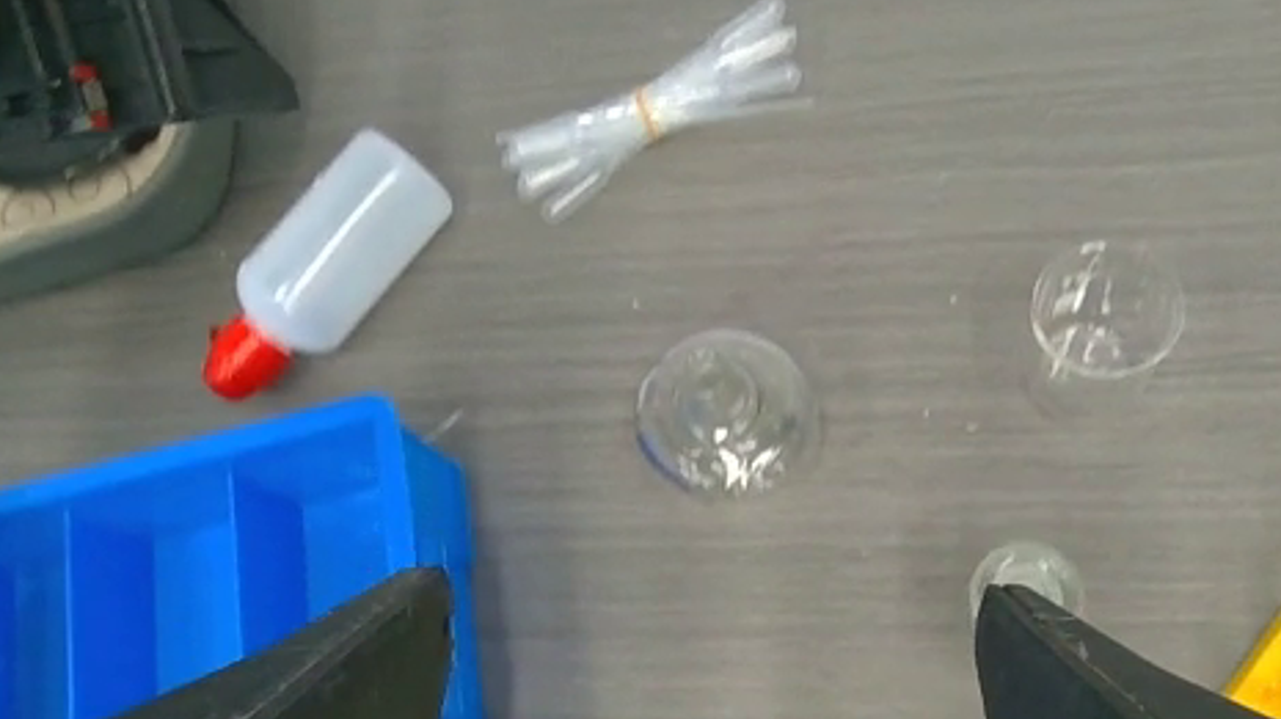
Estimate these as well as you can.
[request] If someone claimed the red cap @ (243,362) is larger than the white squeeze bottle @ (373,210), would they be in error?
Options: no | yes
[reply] yes
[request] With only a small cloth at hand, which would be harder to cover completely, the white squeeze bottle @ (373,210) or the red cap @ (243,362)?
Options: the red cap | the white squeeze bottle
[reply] the white squeeze bottle
